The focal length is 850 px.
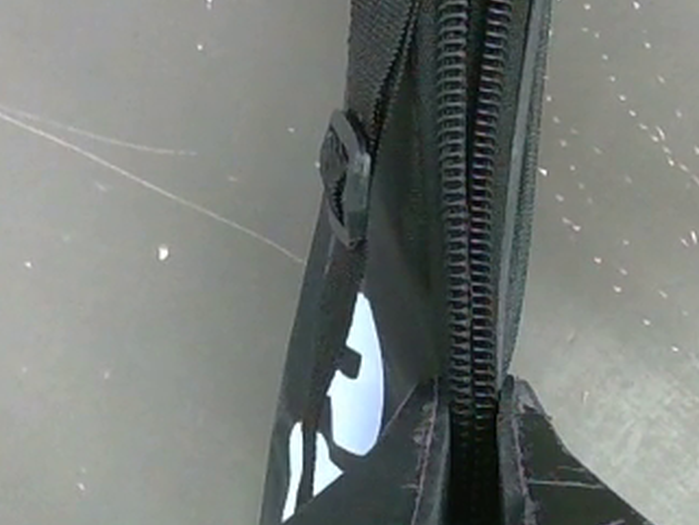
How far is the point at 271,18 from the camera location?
1.088 feet

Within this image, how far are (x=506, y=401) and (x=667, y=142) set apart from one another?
0.21 metres

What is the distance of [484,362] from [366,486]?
3.0 centimetres

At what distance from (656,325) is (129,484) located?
0.19 m

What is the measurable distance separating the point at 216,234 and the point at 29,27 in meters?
0.11

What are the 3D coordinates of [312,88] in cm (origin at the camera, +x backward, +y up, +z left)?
(-32.5, 6.5, 1.3)

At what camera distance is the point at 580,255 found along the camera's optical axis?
0.997ft

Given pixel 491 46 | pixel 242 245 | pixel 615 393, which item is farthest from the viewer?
pixel 242 245

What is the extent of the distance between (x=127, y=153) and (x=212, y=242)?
0.152 feet

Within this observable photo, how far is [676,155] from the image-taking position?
0.31 m

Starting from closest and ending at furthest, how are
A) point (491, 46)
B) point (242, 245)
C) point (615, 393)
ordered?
point (491, 46) → point (615, 393) → point (242, 245)

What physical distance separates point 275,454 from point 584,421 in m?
0.11

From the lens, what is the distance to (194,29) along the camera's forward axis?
0.33 meters

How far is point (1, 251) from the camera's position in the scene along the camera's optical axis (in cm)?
32.2

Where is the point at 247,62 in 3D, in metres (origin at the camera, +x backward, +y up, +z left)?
(-0.329, 0.075, 0.037)

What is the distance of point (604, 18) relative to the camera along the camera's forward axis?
32.1 centimetres

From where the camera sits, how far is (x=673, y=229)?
11.92 inches

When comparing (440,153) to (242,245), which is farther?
(242,245)

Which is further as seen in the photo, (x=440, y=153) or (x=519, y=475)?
(x=440, y=153)

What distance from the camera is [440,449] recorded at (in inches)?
4.46

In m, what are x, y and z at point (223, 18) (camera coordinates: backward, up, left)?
(-0.333, 0.092, 0.046)

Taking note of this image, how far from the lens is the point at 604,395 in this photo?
0.29 metres

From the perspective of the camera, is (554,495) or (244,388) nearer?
(554,495)
